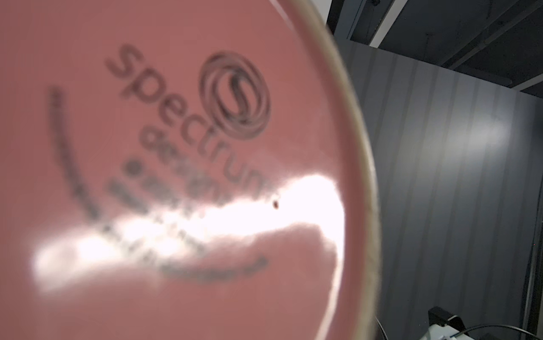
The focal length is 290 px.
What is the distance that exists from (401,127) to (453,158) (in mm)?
150

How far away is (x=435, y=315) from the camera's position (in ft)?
1.172

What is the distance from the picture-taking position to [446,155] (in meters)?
0.722

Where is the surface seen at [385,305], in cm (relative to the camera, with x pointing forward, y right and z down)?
(69.8, 27.2, 29.6)

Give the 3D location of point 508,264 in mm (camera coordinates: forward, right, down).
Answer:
(699, 579, 213)

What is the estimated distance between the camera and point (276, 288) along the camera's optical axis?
2.93 inches

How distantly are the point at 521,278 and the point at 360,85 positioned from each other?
586mm

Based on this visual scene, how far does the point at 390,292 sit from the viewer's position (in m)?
0.701

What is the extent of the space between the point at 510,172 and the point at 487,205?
10.4 cm

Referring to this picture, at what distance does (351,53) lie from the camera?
747 millimetres

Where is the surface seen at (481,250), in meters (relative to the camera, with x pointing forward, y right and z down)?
(0.703, 0.515, 0.182)

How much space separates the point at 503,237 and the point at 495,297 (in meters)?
0.135

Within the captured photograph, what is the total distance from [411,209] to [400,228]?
0.171 feet

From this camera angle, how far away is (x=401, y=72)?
74.0cm

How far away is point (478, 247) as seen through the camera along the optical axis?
27.72 inches

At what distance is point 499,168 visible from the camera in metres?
0.717

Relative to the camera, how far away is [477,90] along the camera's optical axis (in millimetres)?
733
